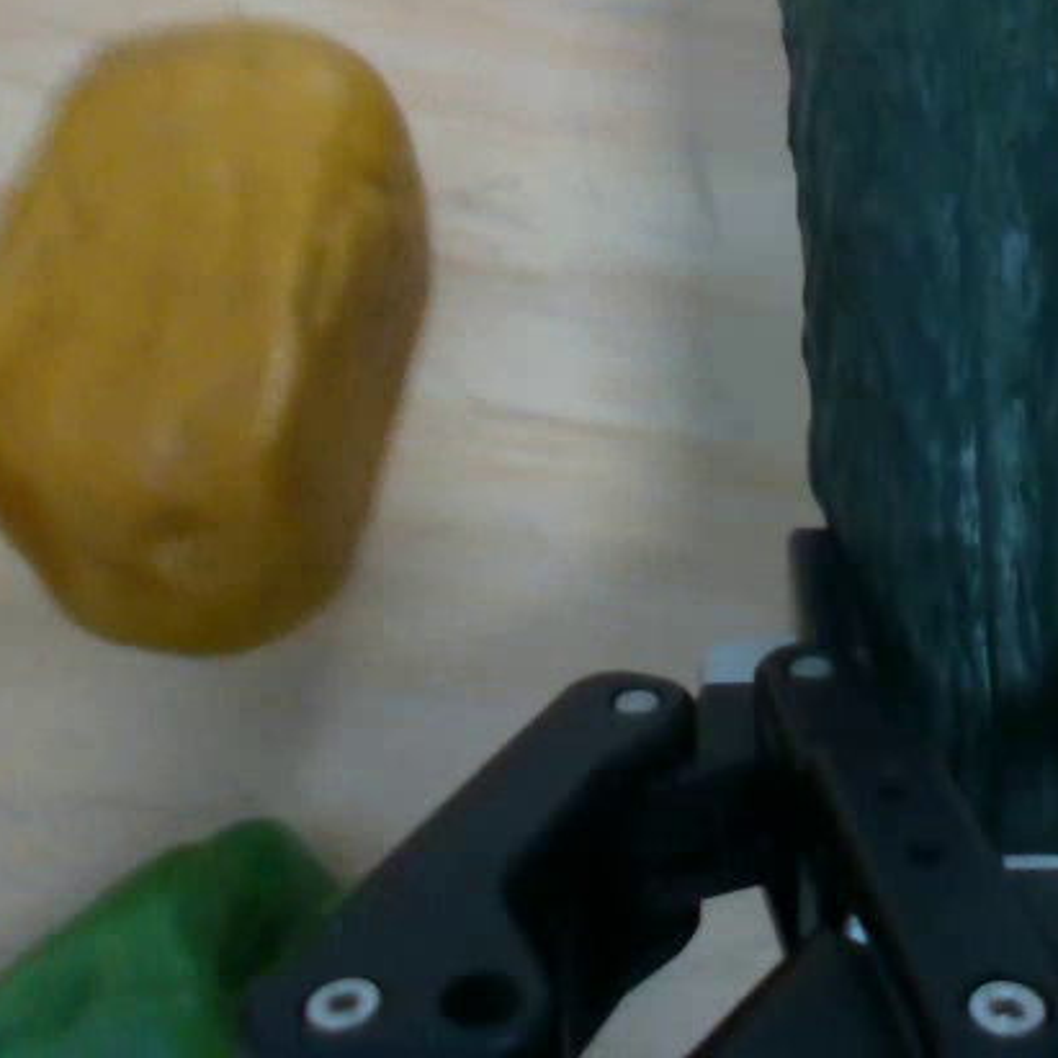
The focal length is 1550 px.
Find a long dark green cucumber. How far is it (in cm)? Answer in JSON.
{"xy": [943, 287], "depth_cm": 16.9}
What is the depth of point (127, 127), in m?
0.200
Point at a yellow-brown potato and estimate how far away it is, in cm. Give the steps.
Location: (194, 333)
Edges: (100, 633), (274, 24)
Apparent size = sqrt((274 - 100)**2 + (633 - 24)**2) = 633 px
Actual size ~ 8.4 cm
Distance from the camera = focal length * actual size / apparent size = 1550 * 8.4 / 633 = 20.6 cm
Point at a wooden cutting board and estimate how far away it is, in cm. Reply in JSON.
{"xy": [585, 492], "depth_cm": 23.2}
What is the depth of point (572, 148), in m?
0.240
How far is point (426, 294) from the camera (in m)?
0.234
